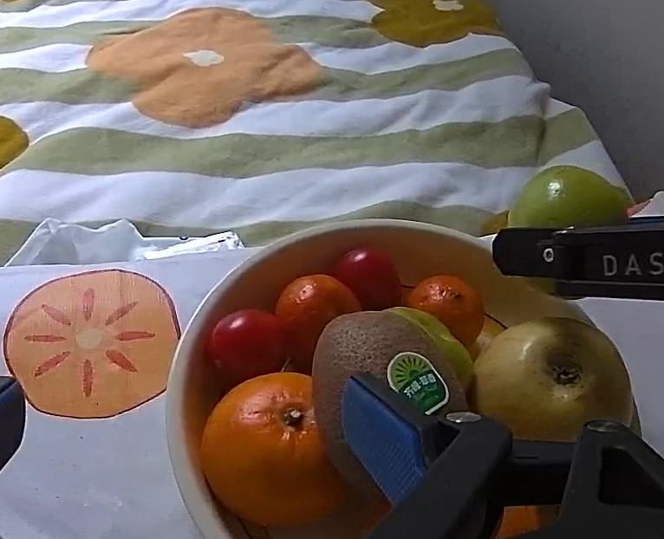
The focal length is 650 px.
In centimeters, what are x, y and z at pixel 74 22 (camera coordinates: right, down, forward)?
(-34.5, -34.4, 79.4)

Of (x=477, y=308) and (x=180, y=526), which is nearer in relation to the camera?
(x=180, y=526)

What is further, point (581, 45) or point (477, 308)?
point (581, 45)

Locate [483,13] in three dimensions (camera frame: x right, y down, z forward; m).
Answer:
(0.258, -0.399, 0.963)

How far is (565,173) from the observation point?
0.251 metres

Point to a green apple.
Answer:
(441, 334)

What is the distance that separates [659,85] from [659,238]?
82.6 cm

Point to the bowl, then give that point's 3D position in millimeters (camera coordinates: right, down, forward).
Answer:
(194, 334), at (-53, 25, 247)

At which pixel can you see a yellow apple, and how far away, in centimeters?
(554, 377), 23.0 centimeters

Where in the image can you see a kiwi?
[367,360]

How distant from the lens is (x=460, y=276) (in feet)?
1.021

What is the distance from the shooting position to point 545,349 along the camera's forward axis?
0.235m

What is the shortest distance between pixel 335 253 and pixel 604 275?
14.2cm

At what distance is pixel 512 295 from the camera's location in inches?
12.08

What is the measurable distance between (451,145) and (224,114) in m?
0.259

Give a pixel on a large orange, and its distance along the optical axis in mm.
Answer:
[268, 446], 207 mm

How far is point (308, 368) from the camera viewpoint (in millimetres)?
258

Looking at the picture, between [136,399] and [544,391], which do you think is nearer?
[544,391]

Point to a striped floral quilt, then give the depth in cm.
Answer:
(107, 91), 69.2 cm

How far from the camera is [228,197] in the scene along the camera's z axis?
0.621 m

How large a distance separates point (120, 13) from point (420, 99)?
43.3cm

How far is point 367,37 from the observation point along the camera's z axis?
873 millimetres

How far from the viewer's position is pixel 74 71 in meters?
0.710
